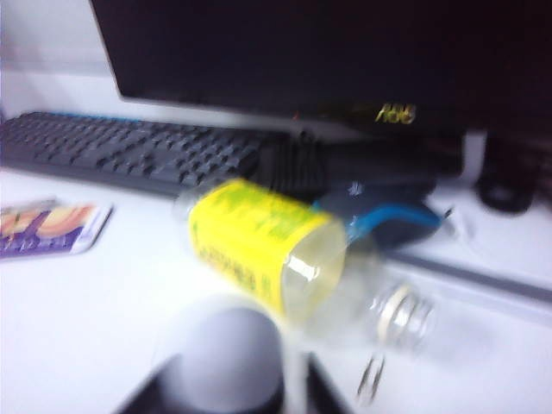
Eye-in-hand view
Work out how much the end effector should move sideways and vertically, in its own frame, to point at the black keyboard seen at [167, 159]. Left 109 mm, then down 82 mm
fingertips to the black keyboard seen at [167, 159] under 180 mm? No
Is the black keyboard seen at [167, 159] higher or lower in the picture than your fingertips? Higher
